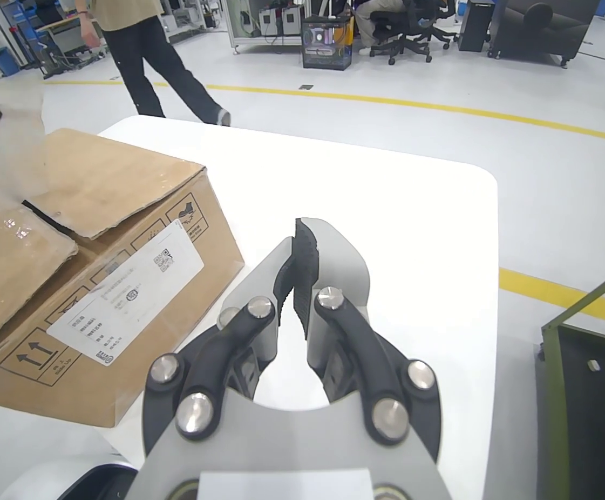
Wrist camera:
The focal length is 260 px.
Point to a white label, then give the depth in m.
column 123, row 298, 0.220 m
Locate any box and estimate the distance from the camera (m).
column 98, row 267, 0.191 m
